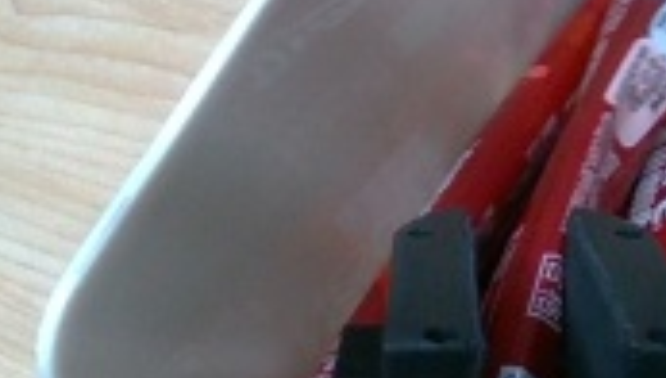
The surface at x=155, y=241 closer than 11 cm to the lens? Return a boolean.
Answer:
true
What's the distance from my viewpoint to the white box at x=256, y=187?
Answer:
9.2 cm
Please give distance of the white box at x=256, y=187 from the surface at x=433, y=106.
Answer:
3.5 cm
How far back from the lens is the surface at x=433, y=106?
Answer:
11.6 cm
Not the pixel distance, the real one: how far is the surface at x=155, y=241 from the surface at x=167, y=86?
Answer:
17.0 cm
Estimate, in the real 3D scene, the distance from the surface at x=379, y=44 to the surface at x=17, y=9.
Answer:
20.4 cm
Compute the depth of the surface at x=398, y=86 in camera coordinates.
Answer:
11.4 cm
